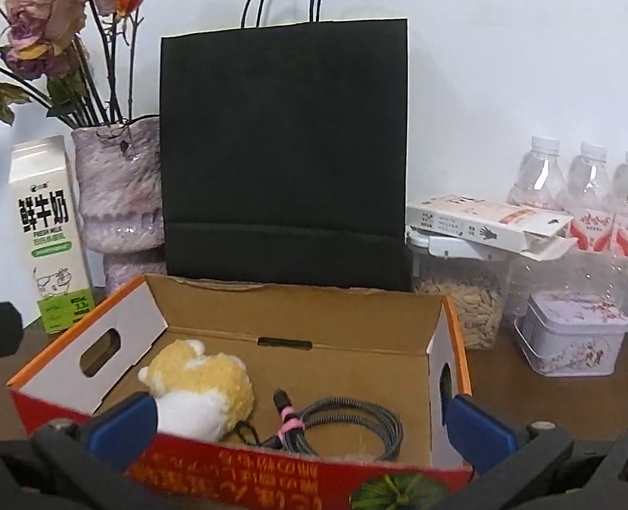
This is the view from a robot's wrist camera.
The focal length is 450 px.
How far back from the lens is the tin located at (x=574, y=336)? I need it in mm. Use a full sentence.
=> The tin located at (x=574, y=336) is at a depth of 386 mm.
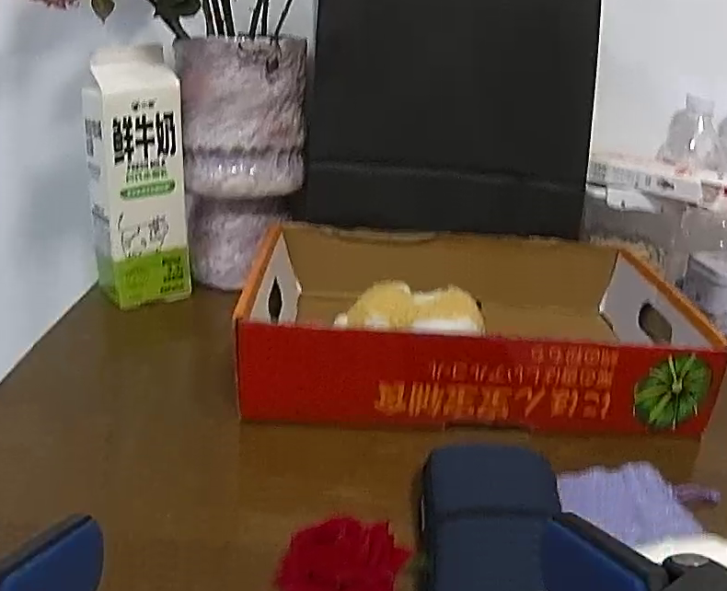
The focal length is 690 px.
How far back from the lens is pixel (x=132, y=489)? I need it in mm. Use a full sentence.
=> Pixel (x=132, y=489) is at a depth of 364 mm.
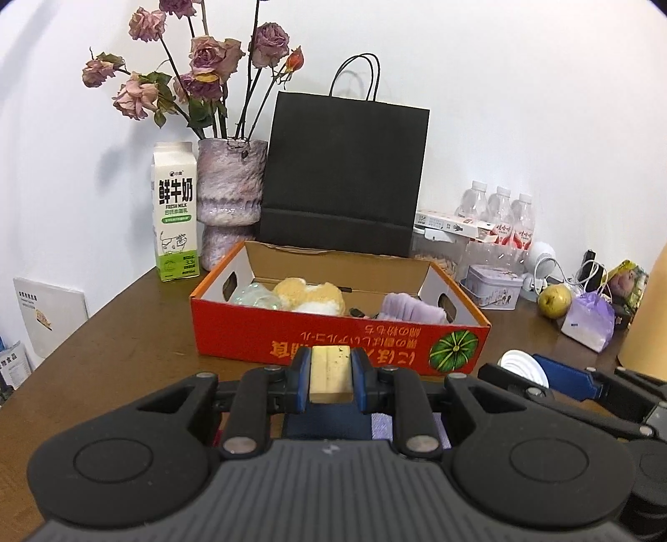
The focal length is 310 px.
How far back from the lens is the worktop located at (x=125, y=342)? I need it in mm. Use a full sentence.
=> The worktop located at (x=125, y=342) is at a depth of 318 mm.
